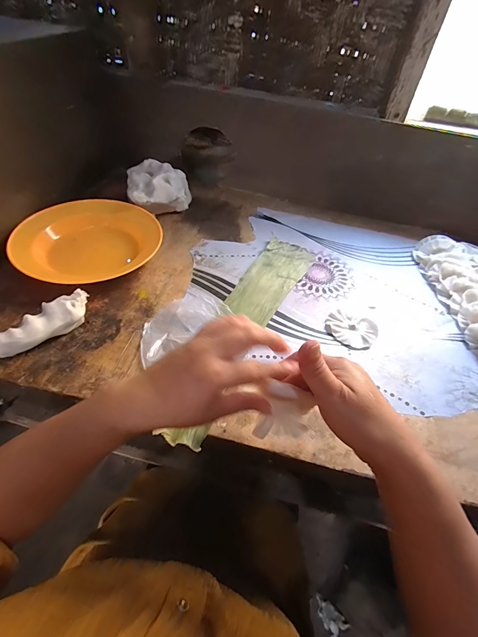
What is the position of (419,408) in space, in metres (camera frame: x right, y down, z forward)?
(0.220, 0.109, 0.371)

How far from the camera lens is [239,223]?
0.601m

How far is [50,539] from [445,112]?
4.281 ft

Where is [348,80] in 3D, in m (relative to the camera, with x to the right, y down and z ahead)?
(0.234, -0.511, 0.653)

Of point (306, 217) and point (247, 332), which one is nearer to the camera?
point (247, 332)

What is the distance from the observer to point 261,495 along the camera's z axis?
1.827 ft

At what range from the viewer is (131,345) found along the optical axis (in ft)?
1.299

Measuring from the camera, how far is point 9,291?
0.442 metres

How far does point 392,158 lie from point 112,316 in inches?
23.20

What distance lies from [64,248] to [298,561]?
0.643 meters

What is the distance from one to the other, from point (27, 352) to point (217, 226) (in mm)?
380

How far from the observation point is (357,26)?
1.941 feet

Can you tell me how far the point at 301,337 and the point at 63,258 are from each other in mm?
391

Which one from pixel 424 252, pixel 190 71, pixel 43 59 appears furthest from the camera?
pixel 190 71

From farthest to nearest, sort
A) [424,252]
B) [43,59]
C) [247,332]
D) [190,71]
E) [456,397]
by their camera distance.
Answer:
[190,71]
[424,252]
[43,59]
[456,397]
[247,332]

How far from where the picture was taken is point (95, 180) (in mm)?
617

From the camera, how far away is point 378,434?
8.40 inches

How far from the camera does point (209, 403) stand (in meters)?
0.245

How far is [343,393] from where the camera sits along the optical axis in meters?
0.221

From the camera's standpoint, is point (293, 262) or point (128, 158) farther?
point (128, 158)

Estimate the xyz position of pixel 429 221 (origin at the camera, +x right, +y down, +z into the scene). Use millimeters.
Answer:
(409, -209, 655)

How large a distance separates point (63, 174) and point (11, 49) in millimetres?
174

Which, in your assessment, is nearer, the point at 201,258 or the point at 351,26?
the point at 201,258
